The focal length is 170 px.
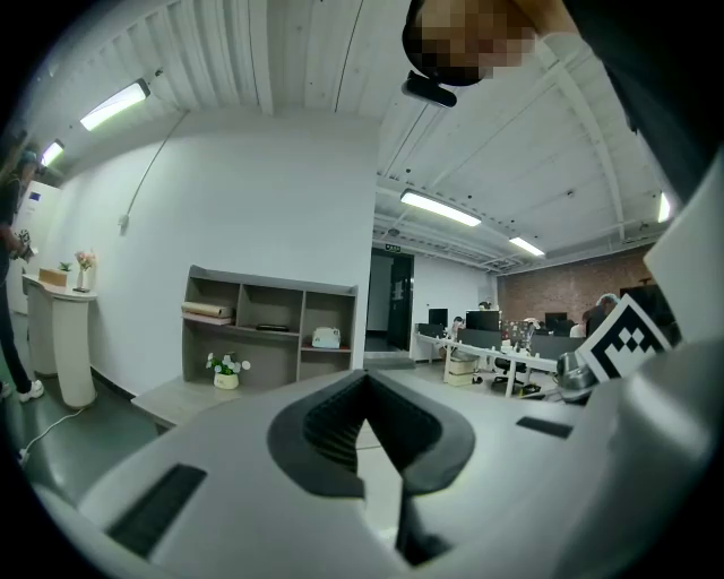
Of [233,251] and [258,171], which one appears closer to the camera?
[233,251]

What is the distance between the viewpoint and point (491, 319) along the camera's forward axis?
6.525 feet

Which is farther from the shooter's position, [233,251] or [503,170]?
[503,170]

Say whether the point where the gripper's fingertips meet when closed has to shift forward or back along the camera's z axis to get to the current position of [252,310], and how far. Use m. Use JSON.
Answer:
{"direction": "forward", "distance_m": 0.672}

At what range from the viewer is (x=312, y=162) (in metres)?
0.955

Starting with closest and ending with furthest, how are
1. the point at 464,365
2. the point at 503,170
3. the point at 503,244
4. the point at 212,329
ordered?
the point at 212,329 < the point at 503,170 < the point at 464,365 < the point at 503,244

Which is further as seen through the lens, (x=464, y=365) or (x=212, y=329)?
(x=464, y=365)

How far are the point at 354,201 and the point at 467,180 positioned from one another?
178.0 centimetres

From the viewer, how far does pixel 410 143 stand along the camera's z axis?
1389 mm

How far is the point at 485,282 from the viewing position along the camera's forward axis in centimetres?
449.9

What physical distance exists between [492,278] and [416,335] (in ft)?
10.859

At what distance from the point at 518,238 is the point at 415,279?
7.499 ft

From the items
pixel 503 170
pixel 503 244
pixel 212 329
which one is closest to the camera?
pixel 212 329

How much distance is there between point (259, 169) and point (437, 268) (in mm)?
4119

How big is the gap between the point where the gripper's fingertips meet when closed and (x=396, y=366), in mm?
3603

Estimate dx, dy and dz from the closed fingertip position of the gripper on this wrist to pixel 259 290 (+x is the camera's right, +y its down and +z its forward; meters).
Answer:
(-0.545, -0.046, 0.691)

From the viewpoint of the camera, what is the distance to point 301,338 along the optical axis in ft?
2.390

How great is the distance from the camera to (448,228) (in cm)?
300.1

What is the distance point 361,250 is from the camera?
0.982 metres

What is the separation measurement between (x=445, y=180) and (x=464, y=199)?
0.542 meters

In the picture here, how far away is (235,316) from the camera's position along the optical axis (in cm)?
75.7

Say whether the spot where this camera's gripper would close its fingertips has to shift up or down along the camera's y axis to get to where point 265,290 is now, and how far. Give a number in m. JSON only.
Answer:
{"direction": "up", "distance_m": 0.046}

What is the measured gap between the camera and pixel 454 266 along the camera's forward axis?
423.4 cm

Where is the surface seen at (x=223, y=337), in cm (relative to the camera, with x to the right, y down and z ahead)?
(-72.6, 25.5, 71.9)

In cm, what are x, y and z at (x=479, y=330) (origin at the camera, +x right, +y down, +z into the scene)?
(163.8, 59.9, 210.4)

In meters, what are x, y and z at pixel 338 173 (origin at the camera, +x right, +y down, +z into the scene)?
(-0.163, -0.766, 0.998)

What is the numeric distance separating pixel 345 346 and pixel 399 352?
10.413ft
